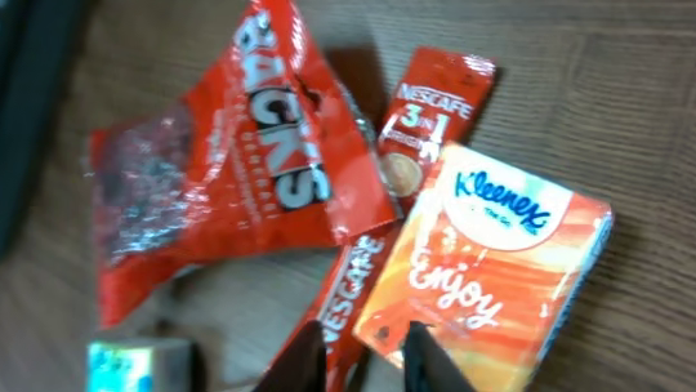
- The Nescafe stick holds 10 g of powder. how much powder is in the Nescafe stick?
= The Nescafe stick holds 10 g of powder.
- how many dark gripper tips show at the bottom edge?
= two
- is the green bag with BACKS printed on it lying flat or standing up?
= The bag with BACKS on it is red, not green, and it's lying down.
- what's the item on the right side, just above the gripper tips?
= It's an orange Kleenex tissue pack.
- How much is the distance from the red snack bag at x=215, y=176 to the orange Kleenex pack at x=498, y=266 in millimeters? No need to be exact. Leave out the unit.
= 110
